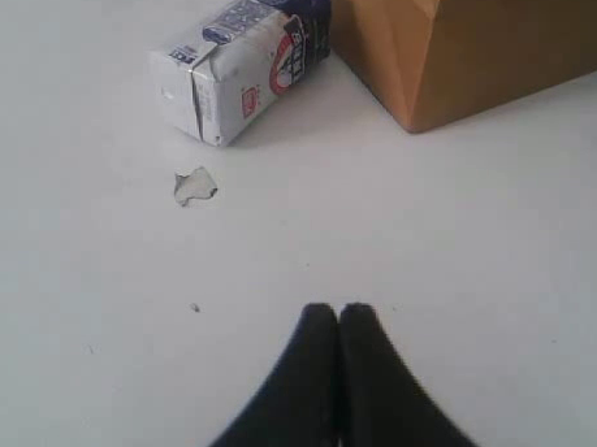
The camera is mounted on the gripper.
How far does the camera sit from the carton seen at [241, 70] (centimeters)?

30.4 cm

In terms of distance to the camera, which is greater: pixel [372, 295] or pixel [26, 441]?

Pixel [372, 295]

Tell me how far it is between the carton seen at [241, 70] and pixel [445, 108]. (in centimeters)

11.2 cm

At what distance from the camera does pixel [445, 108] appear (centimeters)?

33.7 cm

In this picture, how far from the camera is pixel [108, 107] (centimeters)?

34.9 cm

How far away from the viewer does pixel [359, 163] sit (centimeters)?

32.7 cm

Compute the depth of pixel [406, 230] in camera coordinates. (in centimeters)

29.8 cm

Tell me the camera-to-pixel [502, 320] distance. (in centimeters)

26.8 cm

